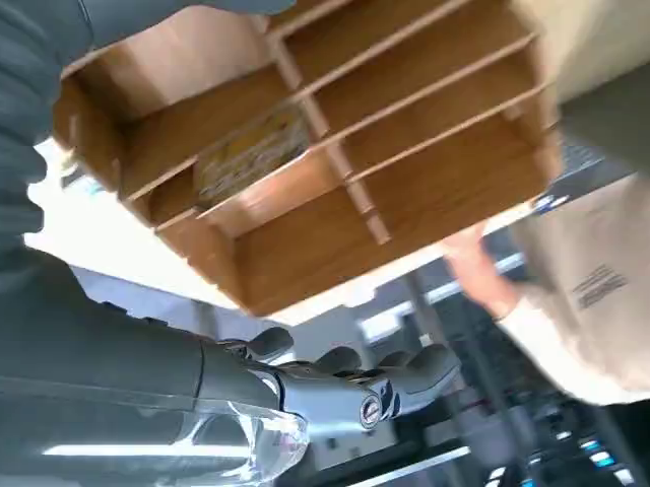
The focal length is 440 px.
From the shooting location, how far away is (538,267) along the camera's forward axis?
87.2 centimetres

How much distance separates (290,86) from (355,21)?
0.135 ft

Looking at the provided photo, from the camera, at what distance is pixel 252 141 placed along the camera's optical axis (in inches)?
7.88

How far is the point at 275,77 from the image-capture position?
0.710ft

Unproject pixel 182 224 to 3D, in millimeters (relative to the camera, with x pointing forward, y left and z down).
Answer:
(261, 84, -11)

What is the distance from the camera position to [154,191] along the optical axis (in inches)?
9.52

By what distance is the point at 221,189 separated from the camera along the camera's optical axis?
0.195 metres

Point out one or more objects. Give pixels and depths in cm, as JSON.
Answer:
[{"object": "yellowish printed card", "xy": [247, 154], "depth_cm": 19.8}]

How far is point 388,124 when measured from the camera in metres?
0.237

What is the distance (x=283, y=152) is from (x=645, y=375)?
2.694 feet

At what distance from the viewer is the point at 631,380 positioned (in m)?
0.737

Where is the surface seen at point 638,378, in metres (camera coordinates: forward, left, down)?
(0.730, -0.538, 0.233)

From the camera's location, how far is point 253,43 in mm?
216
